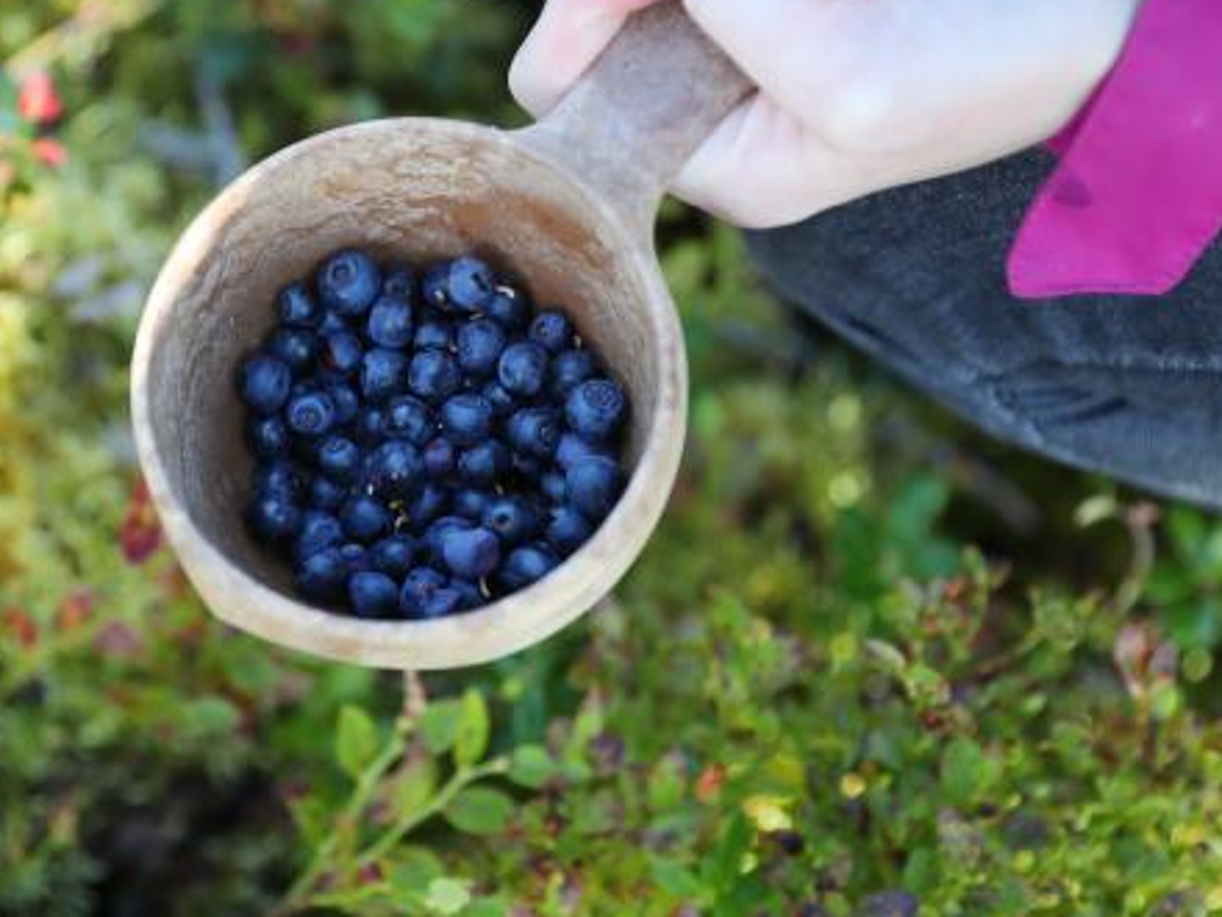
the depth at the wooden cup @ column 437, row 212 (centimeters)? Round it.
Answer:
46 cm.
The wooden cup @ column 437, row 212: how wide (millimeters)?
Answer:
83 mm.
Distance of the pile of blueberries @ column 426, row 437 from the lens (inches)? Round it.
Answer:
18 in.
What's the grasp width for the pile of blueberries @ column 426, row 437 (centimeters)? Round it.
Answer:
6 cm.
